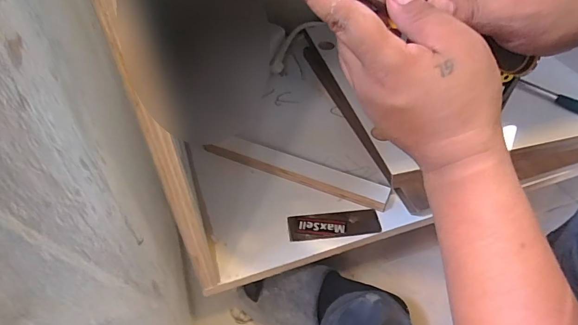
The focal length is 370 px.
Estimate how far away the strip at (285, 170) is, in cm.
60.9
